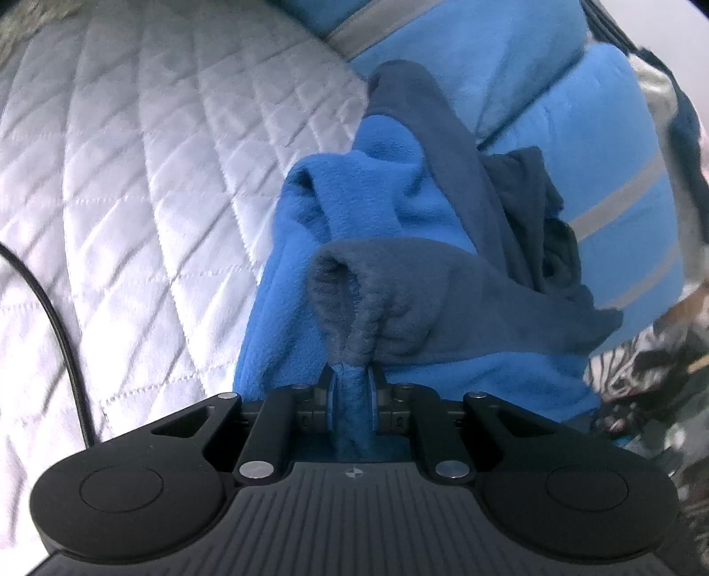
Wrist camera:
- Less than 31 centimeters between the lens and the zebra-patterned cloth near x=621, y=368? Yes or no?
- no
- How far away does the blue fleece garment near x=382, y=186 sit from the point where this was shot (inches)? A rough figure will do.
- Its depth is about 7 inches.
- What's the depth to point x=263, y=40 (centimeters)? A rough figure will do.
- 22 centimeters or so.
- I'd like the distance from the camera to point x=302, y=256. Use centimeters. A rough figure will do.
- Depth: 15 centimeters.
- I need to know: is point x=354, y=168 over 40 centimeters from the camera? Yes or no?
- no
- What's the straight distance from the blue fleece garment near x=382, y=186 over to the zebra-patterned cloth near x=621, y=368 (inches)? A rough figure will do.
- Looks like 29 inches.
